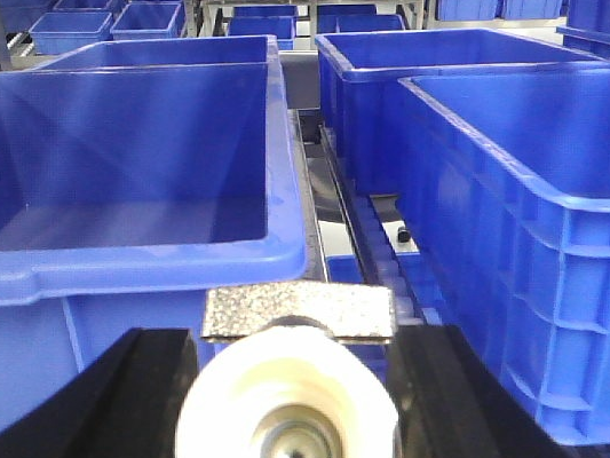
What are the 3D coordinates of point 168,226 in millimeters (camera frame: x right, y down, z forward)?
(-157, -3, 648)

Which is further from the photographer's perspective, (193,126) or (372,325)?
(193,126)

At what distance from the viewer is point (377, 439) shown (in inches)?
3.59

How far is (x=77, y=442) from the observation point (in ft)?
0.24

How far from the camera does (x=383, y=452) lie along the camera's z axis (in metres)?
0.09

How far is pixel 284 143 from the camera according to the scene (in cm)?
36.5

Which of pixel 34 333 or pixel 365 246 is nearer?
pixel 34 333

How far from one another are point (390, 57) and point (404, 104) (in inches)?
16.09

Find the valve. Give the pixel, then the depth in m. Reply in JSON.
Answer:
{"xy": [299, 310], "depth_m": 0.107}

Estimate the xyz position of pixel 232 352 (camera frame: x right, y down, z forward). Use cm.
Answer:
(-1.2, 2.1, 9.8)

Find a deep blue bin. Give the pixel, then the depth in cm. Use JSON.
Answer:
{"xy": [103, 267], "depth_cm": 24.0}

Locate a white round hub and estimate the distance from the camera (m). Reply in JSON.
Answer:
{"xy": [287, 426], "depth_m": 0.094}

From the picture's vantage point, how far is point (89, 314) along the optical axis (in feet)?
0.84

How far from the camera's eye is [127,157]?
0.68 meters

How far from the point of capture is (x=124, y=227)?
650 millimetres

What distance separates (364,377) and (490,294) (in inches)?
13.53

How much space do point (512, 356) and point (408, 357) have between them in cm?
32.3

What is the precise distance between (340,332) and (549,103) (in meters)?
0.67

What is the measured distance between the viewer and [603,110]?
697 mm

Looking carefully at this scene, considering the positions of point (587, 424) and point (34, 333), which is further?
point (587, 424)
